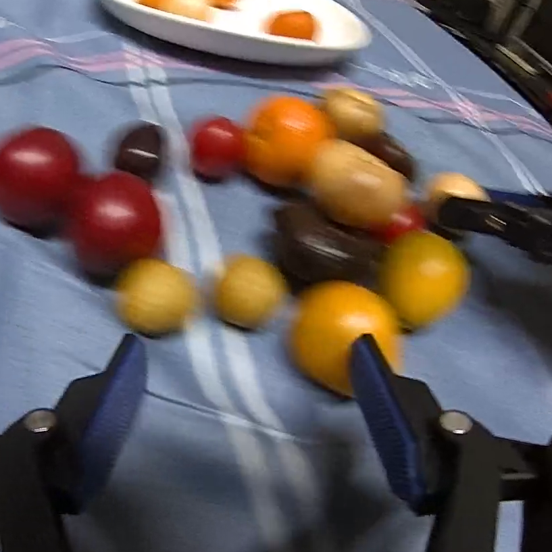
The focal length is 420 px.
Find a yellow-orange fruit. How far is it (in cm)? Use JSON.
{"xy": [341, 331], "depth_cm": 13.1}
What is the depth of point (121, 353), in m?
0.102
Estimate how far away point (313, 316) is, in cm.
13.6
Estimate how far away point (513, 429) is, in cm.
14.1
